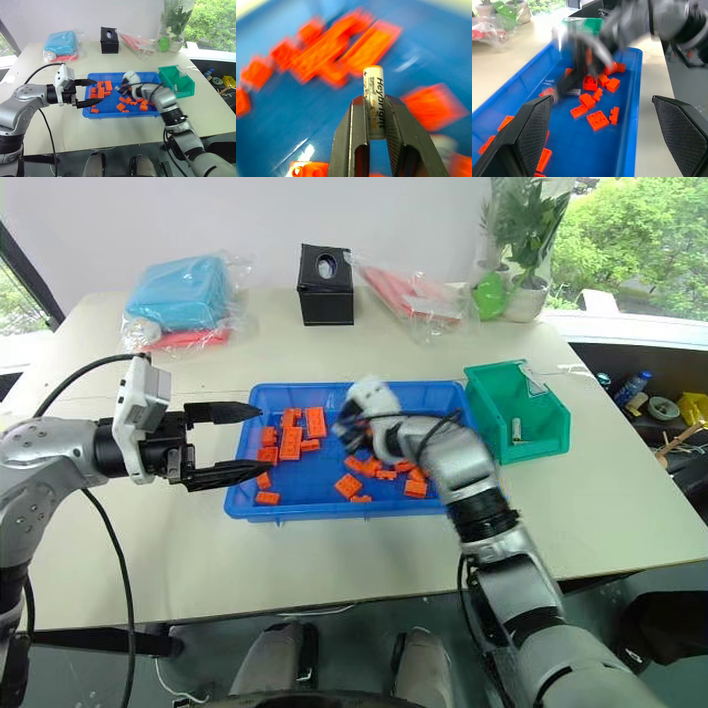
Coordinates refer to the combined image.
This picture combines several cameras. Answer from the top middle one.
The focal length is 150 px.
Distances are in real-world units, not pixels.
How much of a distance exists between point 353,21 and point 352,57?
0.192 feet

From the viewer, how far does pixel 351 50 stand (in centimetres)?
16.3

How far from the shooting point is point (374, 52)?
157 millimetres

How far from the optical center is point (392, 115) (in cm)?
7.1

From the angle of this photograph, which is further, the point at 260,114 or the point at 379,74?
the point at 260,114

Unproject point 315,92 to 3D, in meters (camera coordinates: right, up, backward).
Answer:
(-0.040, -0.004, -0.157)

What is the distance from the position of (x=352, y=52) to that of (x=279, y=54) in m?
0.092

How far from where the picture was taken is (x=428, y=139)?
0.201ft

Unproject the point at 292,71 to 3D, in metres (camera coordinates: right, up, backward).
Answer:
(-0.071, 0.020, -0.171)

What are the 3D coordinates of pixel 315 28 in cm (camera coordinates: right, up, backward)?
(-4.9, 8.0, -19.2)

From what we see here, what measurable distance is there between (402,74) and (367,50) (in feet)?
0.144

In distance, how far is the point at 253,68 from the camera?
171 mm

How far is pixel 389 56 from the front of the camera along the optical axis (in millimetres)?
160

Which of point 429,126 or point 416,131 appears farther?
point 429,126

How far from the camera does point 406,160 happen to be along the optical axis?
0.200 feet

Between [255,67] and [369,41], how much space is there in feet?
0.454

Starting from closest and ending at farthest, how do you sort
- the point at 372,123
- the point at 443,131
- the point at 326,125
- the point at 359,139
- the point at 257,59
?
the point at 359,139 → the point at 372,123 → the point at 443,131 → the point at 326,125 → the point at 257,59

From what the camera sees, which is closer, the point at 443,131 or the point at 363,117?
the point at 363,117

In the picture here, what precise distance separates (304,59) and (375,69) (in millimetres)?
103

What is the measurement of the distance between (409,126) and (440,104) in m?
0.075

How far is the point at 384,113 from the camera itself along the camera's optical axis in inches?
3.38

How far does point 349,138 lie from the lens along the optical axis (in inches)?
2.43

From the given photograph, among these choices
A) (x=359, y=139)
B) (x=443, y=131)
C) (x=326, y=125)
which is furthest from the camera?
(x=326, y=125)
